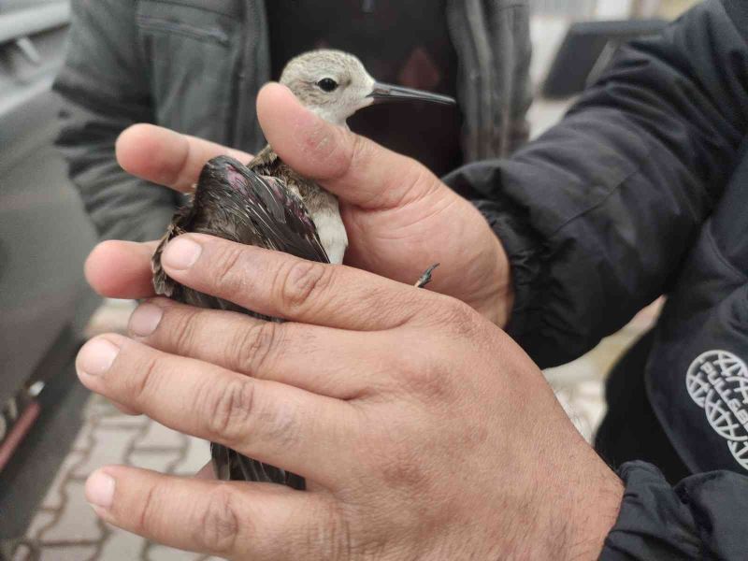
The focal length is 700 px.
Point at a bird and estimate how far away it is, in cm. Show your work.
Position in the image: (279, 207)
Opposite edges: (215, 472), (331, 50)
Size in pixels = √((331 - 215)² + (472 - 50)²) = 438 px
True size ≈ 14.5 cm
Distance from the camera = focal length × true size / size in pixels = 700 × 14.5 / 438 = 23.2 cm
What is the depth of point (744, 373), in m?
0.222
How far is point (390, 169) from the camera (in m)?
0.260
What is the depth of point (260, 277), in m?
0.197
